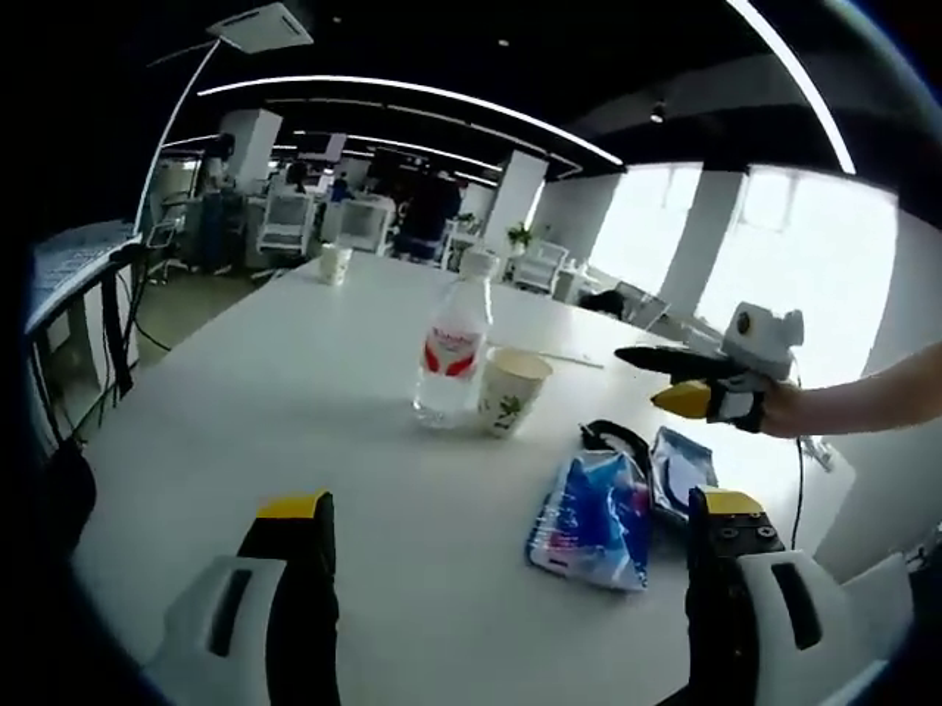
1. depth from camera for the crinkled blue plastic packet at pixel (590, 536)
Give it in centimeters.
Around 20.7 cm.
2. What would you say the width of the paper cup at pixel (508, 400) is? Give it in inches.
Best guess: 2.3 in.
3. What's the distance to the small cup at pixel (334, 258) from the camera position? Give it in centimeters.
The camera is 56.8 cm from the small cup at pixel (334, 258).
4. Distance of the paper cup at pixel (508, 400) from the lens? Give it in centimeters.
Estimated at 30.5 cm.
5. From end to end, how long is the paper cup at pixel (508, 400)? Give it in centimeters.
That's around 9.6 cm.
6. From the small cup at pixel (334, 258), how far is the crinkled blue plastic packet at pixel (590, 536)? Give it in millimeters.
The distance is about 658 mm.
